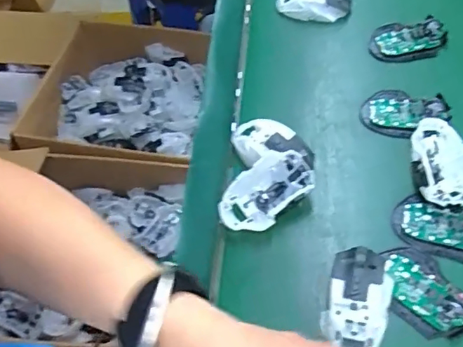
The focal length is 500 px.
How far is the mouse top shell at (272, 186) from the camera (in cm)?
59.4
